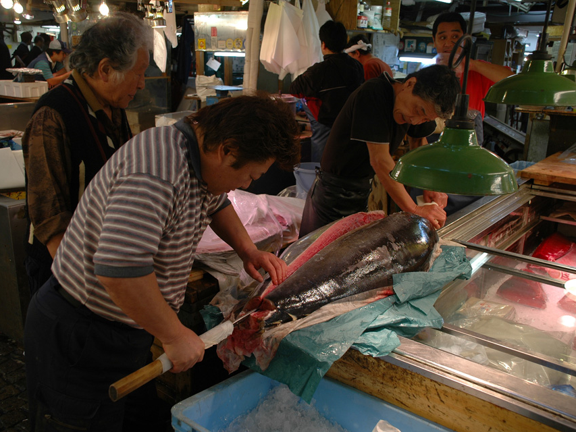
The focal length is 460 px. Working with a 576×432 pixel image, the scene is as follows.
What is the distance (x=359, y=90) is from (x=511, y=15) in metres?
12.0

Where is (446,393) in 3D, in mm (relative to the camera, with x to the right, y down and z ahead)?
(551, 621, 1605)

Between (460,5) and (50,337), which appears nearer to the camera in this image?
(50,337)

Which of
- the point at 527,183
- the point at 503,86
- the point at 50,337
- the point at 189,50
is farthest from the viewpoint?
the point at 189,50

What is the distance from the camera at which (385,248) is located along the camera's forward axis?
2.30 meters

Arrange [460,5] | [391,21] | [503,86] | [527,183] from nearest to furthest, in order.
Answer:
[503,86]
[527,183]
[391,21]
[460,5]

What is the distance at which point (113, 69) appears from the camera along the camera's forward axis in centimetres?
202

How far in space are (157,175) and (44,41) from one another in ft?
40.4

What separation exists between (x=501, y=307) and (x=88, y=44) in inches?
98.2

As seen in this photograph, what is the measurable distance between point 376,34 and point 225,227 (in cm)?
919

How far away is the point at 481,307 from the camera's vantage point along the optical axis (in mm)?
2556

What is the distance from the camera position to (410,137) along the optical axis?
337 centimetres

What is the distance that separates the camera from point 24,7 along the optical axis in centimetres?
752

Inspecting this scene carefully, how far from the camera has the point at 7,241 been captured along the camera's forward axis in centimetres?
327

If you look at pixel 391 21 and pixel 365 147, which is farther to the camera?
pixel 391 21

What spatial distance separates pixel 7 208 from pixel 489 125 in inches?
377

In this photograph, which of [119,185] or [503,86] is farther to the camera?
[503,86]

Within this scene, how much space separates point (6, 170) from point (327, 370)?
2.90m

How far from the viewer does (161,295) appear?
1.42 m

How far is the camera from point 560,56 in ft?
12.5

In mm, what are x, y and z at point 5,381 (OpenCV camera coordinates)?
(-1982, 1159, 3198)

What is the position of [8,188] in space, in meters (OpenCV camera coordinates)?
(-2.06, -0.20, 3.36)

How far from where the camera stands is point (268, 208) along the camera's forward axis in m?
3.34
